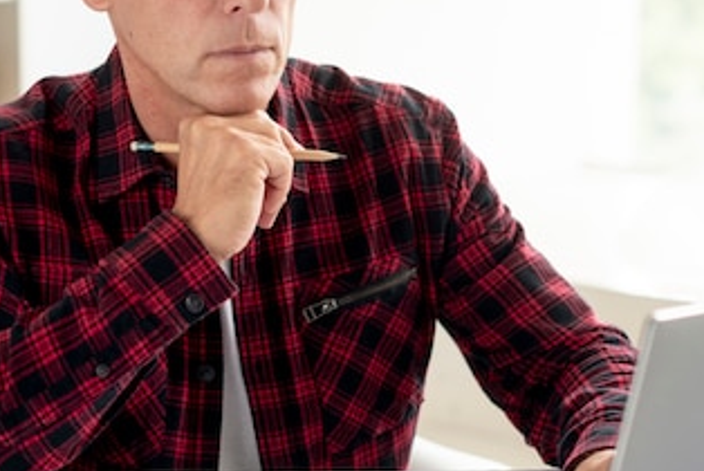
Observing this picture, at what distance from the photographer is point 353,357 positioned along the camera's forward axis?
1820 mm

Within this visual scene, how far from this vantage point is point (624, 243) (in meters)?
2.82

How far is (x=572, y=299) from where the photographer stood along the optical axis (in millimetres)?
1806

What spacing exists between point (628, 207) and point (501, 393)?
1267mm

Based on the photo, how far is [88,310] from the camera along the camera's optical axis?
1.48 meters

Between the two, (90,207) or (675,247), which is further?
(675,247)

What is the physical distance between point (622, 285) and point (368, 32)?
0.89 m

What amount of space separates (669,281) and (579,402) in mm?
1120

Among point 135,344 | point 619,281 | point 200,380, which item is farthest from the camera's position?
point 619,281

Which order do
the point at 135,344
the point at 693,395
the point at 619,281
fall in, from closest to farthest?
the point at 693,395
the point at 135,344
the point at 619,281

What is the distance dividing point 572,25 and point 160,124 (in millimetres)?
1641

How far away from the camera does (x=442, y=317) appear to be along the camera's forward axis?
1.87 m

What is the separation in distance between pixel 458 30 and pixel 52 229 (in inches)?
61.2

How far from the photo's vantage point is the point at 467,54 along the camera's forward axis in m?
3.18

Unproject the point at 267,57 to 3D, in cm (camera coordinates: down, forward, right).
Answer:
(-16, 168, -8)

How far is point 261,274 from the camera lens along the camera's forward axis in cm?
180

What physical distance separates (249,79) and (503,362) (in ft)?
1.25

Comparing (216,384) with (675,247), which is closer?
(216,384)

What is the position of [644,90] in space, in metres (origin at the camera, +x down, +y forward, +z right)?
(-0.27, 3.46, 0.54)

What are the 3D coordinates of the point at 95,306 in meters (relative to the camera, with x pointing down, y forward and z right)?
(0.06, 1.48, -0.20)

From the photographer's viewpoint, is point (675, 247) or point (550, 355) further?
point (675, 247)

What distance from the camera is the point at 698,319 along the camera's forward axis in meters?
1.01

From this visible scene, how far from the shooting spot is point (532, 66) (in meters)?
3.28
